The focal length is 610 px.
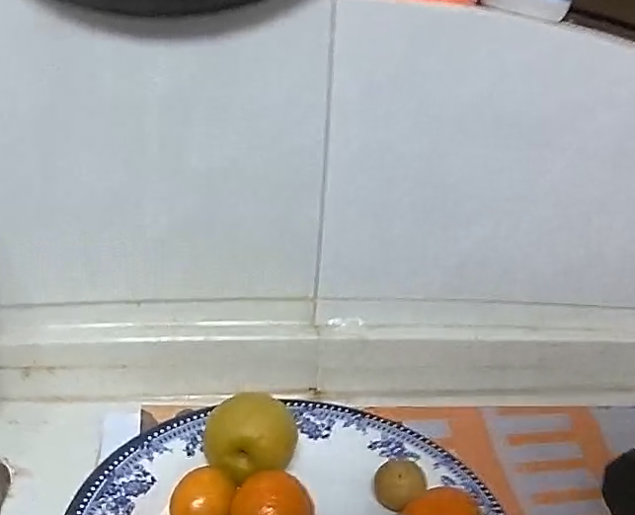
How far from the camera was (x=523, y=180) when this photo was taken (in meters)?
0.358

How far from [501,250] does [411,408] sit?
11.6 cm

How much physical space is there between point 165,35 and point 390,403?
0.257 m

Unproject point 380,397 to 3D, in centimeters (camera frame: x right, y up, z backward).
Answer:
(4.2, -8.9, -38.3)

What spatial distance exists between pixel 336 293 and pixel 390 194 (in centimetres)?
7.0

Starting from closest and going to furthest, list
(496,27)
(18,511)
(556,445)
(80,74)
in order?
(18,511)
(80,74)
(496,27)
(556,445)

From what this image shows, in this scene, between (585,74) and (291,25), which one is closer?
(291,25)

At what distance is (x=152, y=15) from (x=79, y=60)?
1.82 inches

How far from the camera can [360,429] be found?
0.334 m

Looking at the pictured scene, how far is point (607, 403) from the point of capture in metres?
0.392

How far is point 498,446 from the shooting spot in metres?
0.343

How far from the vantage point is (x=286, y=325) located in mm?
372

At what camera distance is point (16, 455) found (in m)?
0.304

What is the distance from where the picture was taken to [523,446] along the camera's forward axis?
0.344 meters

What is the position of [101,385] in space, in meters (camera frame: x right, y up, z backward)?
(-0.134, -0.077, -0.355)

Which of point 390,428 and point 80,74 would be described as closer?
point 80,74

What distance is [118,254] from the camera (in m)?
0.342

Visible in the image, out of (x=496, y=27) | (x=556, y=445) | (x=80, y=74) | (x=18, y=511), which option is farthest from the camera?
(x=556, y=445)

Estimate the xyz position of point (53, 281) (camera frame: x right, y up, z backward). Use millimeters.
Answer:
(-157, -11, -341)

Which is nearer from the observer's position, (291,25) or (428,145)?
(291,25)

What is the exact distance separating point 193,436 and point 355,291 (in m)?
0.132

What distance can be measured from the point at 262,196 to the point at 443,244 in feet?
0.374

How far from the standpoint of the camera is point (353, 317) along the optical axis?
38.0 cm
